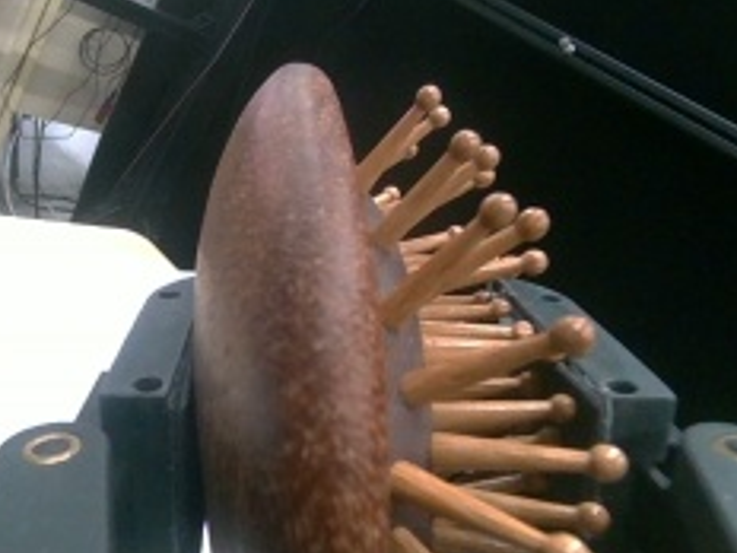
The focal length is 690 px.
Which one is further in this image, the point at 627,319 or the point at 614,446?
the point at 627,319

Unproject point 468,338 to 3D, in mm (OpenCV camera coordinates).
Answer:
(15, 10, 111)

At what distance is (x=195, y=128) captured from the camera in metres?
1.424

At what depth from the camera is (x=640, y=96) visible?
3.643 ft

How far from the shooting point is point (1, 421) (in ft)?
1.071

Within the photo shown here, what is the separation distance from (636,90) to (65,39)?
3.826 feet

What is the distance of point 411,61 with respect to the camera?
136.0cm

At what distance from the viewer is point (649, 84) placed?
3.635ft

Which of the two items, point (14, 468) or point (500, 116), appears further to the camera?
point (500, 116)

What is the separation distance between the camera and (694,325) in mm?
1119

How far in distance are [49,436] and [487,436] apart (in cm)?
5.5

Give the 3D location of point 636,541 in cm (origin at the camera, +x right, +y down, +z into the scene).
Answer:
(3.2, 3.2, 8.7)

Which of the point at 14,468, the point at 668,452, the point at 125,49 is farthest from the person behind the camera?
the point at 125,49

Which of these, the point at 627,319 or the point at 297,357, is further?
the point at 627,319

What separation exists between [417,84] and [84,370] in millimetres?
1080

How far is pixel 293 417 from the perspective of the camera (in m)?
0.067

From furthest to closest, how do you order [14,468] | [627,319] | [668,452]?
[627,319] → [668,452] → [14,468]

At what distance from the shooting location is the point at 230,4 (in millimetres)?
1357

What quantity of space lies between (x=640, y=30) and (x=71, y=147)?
1346mm

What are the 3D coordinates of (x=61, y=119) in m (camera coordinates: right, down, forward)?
(-0.743, -0.383, 1.591)

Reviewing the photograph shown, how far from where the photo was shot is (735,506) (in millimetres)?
70

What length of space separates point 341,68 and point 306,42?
0.329 ft
